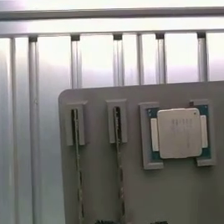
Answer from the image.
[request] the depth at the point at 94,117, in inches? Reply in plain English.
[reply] 11.8 inches from the camera.
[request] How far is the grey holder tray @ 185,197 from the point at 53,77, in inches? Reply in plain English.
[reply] Roughly 6.5 inches in a straight line.
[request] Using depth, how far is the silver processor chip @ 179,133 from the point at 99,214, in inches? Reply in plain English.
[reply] Looks like 4.0 inches.
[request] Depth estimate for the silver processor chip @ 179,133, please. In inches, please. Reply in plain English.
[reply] The camera is 11.3 inches from the silver processor chip @ 179,133.
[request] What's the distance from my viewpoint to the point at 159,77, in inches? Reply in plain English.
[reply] Looks like 12.3 inches.
